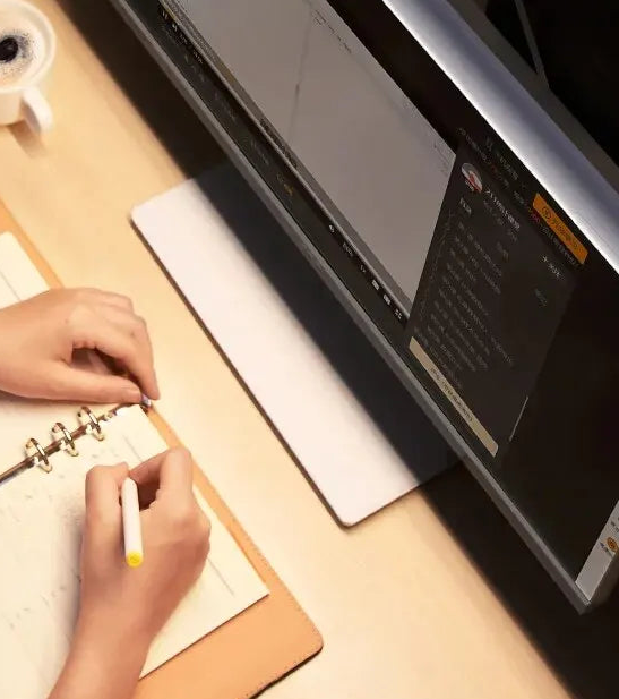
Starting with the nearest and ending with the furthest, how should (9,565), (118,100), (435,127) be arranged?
1. (435,127)
2. (9,565)
3. (118,100)

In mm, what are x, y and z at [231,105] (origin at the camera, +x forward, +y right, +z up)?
(1058, -54, 168)

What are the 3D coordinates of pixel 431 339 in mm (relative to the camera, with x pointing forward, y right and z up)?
(955, 76, 6)

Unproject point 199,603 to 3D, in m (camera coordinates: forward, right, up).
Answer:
(1.02, -0.07, -0.17)

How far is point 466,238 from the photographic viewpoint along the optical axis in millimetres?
846

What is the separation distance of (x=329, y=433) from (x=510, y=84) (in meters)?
0.39

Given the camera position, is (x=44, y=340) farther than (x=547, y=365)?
Yes

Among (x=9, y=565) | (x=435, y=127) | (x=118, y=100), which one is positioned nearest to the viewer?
(x=435, y=127)

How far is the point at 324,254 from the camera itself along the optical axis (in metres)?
1.05

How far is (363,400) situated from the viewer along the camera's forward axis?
1.11 m

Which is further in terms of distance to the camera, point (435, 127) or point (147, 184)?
point (147, 184)

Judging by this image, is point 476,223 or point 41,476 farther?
point 41,476

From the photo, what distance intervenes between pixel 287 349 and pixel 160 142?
20cm

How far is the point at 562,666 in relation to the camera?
41.3 inches

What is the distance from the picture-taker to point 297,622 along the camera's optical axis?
103 centimetres

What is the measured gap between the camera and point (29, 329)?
41.2 inches

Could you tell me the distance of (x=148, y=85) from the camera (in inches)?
47.7

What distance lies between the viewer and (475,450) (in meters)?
0.98

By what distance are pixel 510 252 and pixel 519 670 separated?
1.16 feet

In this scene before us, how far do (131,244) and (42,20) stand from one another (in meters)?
0.19

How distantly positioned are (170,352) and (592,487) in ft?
1.18

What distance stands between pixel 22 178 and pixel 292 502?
0.32m

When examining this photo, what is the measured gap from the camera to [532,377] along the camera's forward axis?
87 centimetres
